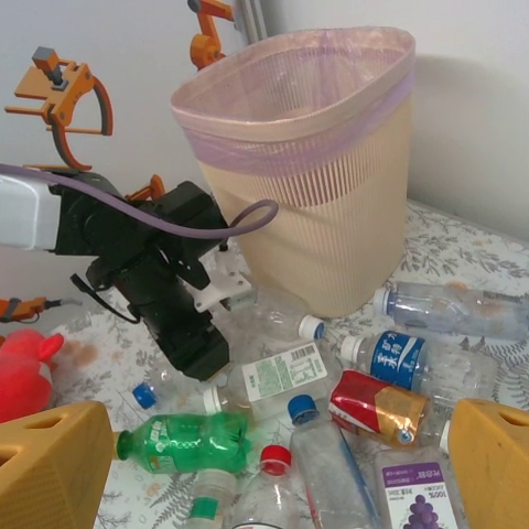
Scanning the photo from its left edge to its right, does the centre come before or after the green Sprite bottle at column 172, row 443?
After.
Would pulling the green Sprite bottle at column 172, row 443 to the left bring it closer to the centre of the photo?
No.
